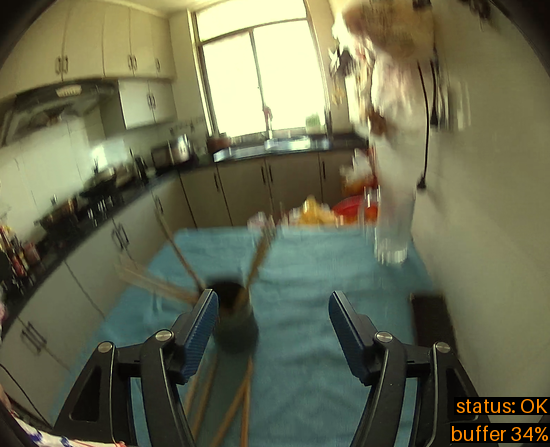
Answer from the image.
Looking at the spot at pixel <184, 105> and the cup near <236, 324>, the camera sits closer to the cup near <236, 324>.
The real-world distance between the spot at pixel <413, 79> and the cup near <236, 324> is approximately 73 centimeters.
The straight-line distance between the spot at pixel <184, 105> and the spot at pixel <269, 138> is 98 centimeters.
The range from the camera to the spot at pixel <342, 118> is 162 centimeters.
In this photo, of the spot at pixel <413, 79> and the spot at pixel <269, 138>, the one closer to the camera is the spot at pixel <413, 79>.
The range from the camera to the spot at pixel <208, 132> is 195 centimeters.
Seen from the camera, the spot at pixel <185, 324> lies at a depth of 8 centimeters.
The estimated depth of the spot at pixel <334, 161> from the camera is 136 centimeters.
